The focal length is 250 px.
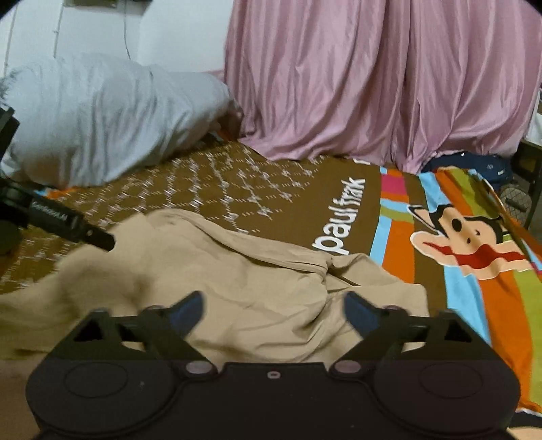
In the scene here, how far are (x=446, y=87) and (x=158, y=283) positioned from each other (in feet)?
4.29

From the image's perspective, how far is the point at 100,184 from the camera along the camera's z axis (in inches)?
26.09

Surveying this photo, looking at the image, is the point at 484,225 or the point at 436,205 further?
the point at 436,205

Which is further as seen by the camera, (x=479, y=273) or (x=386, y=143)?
(x=386, y=143)

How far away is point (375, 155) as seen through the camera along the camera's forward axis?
3.465ft

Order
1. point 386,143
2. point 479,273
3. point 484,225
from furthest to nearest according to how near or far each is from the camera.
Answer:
1. point 386,143
2. point 484,225
3. point 479,273

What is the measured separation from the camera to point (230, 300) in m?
0.26

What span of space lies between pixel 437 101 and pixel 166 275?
49.55 inches

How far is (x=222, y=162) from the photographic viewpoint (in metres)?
0.82

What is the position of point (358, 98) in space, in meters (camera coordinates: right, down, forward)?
(0.353, -0.566, 0.909)

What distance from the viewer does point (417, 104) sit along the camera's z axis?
0.91 m

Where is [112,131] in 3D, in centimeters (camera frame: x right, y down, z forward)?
(-52.6, -33.5, 65.2)

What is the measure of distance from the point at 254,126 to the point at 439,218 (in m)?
1.00

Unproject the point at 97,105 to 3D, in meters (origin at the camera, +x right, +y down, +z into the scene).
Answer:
(-0.565, -0.413, 0.585)

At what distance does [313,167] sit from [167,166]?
0.50m

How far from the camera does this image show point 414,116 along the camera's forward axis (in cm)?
93.1

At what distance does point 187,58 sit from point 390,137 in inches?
49.58

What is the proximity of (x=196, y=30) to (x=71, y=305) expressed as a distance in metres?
1.59

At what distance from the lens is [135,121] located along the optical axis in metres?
0.71

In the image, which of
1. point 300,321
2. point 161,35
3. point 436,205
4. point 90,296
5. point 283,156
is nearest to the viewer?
point 300,321

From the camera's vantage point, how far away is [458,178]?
69.7 cm

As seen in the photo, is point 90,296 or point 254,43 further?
point 254,43

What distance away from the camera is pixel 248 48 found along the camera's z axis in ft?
3.29
